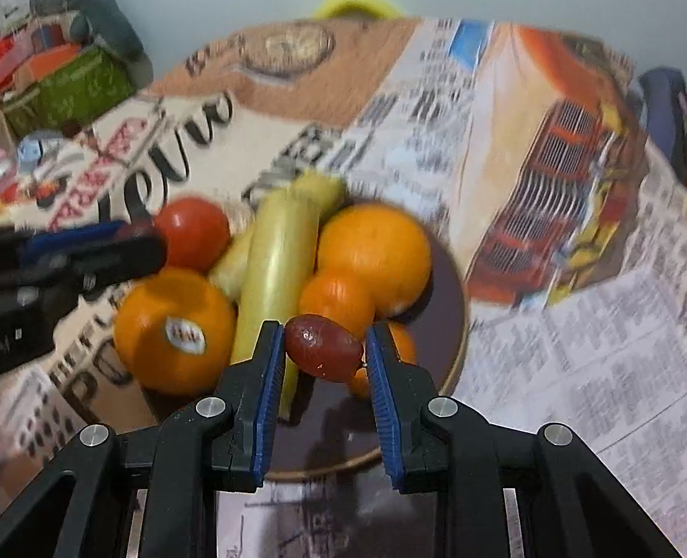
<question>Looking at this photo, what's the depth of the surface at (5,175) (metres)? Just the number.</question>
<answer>0.642</answer>
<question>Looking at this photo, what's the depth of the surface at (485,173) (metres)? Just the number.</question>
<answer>0.277</answer>
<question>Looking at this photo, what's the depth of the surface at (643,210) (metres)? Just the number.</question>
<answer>0.236</answer>
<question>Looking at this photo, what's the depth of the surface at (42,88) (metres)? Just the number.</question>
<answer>0.925</answer>
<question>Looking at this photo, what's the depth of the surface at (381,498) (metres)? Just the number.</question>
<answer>0.159</answer>
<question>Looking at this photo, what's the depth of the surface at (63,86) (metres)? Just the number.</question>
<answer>0.996</answer>
